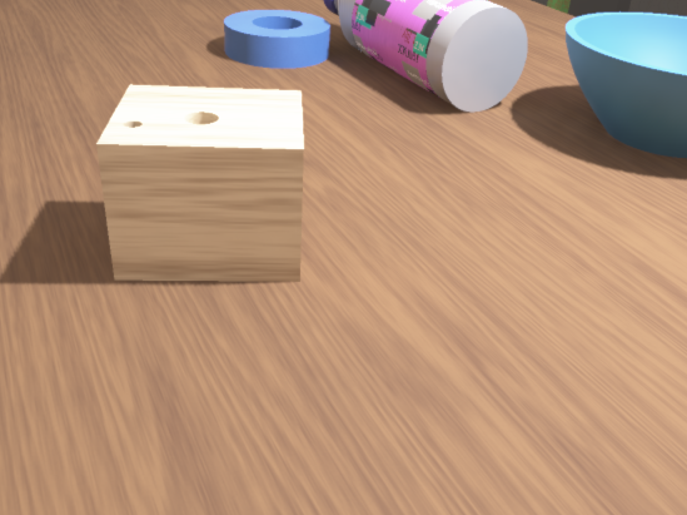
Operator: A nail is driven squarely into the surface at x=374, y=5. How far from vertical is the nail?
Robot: 63 degrees
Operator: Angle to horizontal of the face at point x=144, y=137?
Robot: 1 degree
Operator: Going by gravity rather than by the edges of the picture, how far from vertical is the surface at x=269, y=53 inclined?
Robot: 0 degrees
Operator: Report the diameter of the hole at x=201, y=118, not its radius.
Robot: 1.1cm
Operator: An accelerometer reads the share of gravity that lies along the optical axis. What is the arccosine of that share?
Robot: 58 degrees
